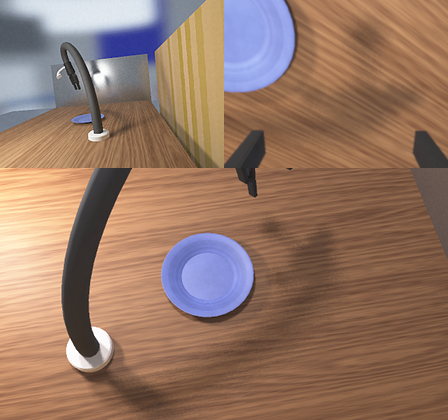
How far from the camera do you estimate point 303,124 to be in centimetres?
39.4

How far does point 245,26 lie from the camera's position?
291 millimetres

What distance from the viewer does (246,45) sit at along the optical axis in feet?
1.009

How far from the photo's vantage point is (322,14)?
276 millimetres

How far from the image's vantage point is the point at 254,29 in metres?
0.292

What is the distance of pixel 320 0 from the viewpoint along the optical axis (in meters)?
0.266

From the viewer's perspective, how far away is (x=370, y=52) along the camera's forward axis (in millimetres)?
301

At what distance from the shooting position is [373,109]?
36.1cm

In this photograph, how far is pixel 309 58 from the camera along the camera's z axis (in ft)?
1.036
